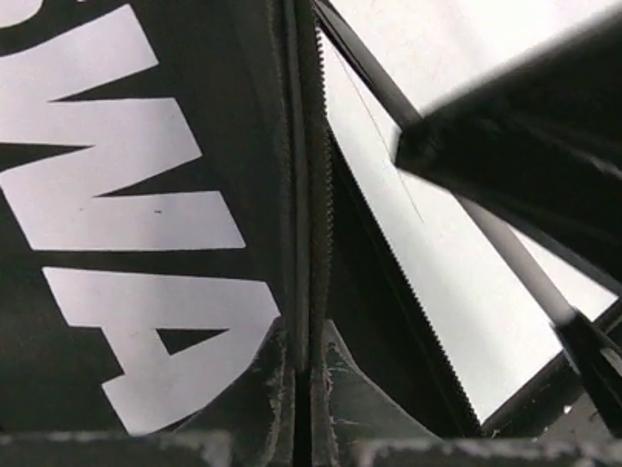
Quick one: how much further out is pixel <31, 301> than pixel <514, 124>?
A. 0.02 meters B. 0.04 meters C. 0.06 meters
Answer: C
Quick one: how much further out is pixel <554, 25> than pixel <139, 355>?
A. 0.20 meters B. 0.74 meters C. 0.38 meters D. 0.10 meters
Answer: D
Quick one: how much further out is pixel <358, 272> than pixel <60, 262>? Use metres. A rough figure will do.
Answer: 0.04 meters
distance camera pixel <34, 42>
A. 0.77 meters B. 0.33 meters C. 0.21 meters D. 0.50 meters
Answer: C
